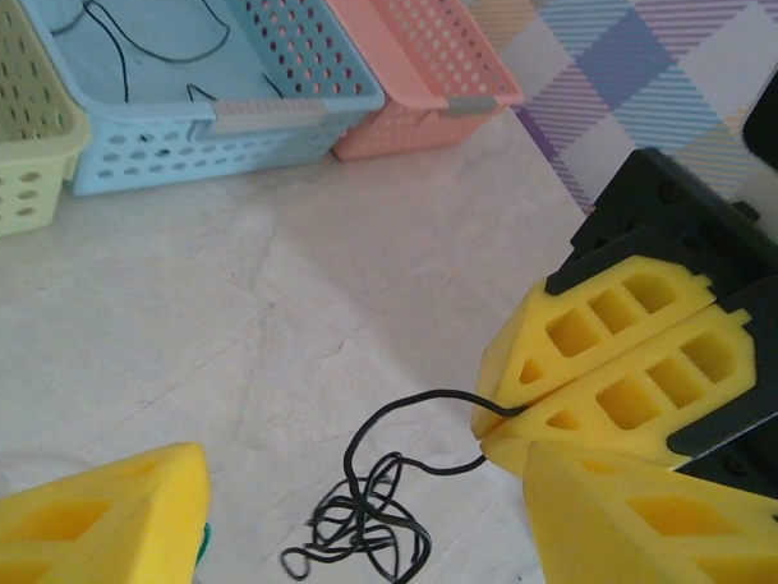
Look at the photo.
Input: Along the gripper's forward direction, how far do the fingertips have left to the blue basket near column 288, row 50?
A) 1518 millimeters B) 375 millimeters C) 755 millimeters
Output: B
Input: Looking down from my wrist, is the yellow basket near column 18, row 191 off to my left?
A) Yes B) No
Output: A
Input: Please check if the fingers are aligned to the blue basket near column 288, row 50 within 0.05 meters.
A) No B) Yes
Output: A
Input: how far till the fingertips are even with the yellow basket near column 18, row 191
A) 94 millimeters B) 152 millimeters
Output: B
